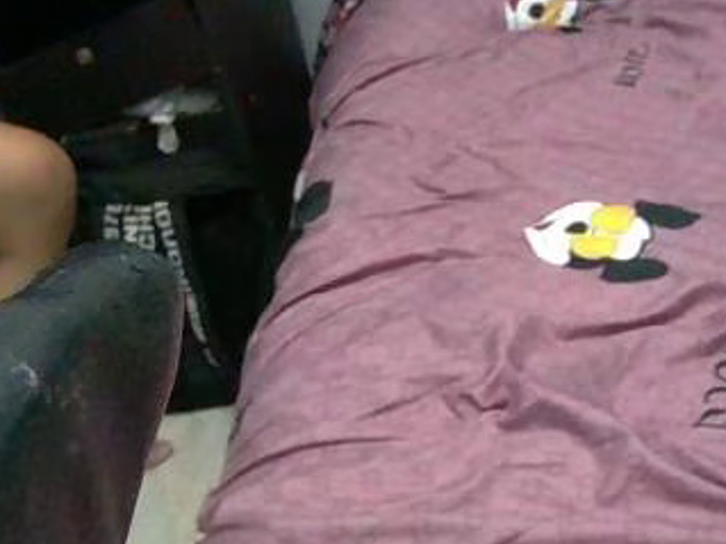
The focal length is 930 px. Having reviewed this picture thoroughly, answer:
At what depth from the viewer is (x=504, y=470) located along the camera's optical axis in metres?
0.52

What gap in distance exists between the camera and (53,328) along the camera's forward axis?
3.00 inches

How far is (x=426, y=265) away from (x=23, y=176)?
44.6cm

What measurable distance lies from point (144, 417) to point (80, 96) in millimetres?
1089

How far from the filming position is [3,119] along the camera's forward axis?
44.72 inches

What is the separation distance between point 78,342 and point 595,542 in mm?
432

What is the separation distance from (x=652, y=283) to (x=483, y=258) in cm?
13.2

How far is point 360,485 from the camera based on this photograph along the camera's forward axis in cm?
54.7

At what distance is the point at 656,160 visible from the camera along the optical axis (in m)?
0.77

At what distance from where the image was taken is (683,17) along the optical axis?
0.97 metres

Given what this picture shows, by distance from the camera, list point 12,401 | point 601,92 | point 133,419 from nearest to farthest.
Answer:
point 12,401 → point 133,419 → point 601,92

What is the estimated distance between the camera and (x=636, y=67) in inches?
35.84

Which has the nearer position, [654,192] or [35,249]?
[654,192]

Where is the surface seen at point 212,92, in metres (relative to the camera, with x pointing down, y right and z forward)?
(-0.214, -0.178, 1.108)

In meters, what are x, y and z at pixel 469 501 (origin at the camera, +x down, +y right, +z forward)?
(0.125, 0.059, 0.510)

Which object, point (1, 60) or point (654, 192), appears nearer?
point (654, 192)

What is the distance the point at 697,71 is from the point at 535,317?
393 millimetres

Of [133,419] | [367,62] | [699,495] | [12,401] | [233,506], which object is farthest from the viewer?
[367,62]

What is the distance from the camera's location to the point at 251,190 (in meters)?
1.13

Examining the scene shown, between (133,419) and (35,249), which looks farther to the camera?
(35,249)

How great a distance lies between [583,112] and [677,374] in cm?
37.3

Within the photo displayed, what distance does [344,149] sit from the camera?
2.983 ft

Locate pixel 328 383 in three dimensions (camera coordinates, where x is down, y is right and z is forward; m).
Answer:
(0.075, -0.023, 0.635)
